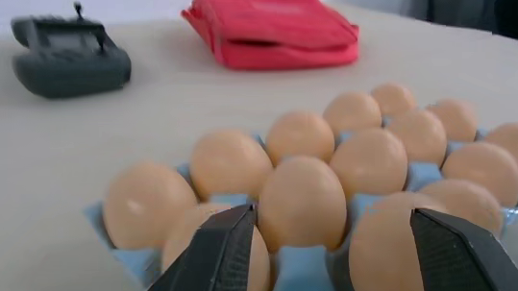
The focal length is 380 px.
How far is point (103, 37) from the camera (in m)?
0.424
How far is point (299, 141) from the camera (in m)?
0.187
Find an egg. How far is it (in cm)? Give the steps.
Pixel: (148, 194)
Edges: (112, 242), (173, 169)
Size in pixels = √((173 - 112)² + (242 - 169)²) = 95 px
Actual size ≈ 4.0 cm
Depth = focal length × actual size / size in pixels = 380 × 4.0 / 95 = 16.0 cm
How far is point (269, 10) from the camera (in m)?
0.492
